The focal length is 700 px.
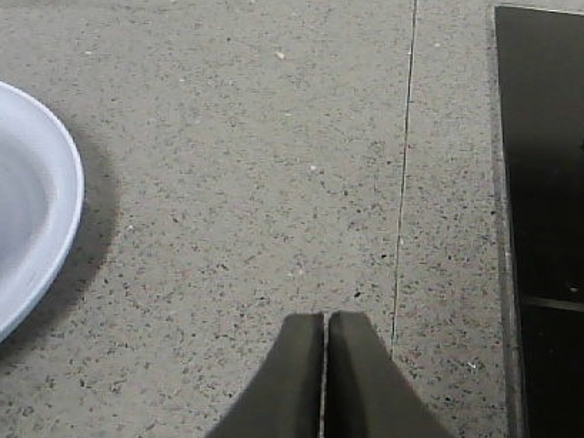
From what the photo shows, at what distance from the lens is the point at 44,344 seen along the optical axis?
0.342 meters

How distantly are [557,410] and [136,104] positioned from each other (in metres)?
0.302

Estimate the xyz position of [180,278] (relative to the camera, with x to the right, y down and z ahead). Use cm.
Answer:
(-5.6, 3.0, 36.7)

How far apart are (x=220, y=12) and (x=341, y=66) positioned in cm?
10.7

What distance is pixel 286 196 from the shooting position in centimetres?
40.5

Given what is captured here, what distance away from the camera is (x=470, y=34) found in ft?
1.678

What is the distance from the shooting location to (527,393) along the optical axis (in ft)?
1.056

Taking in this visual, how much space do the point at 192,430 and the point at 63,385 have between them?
0.205 ft

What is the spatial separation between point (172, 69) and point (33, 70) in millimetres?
89

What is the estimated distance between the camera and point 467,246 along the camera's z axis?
0.383 metres

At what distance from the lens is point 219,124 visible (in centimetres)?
44.4

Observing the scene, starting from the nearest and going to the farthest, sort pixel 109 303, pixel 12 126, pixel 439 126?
pixel 109 303
pixel 12 126
pixel 439 126

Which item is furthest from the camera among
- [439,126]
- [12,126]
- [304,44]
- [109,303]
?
[304,44]

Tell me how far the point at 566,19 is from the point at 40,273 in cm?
40.8

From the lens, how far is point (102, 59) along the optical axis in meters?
0.484

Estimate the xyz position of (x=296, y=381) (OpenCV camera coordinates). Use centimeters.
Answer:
(0.1, 2.1, 9.4)

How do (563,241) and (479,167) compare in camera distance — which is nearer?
(563,241)

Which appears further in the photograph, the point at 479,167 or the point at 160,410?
the point at 479,167

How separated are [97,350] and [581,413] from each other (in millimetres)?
222

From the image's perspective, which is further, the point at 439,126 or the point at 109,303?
the point at 439,126

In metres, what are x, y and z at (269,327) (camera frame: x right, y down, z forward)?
(-0.011, 0.053, 0.349)

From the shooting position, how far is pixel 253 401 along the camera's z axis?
0.089 metres

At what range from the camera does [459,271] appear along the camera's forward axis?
372 mm
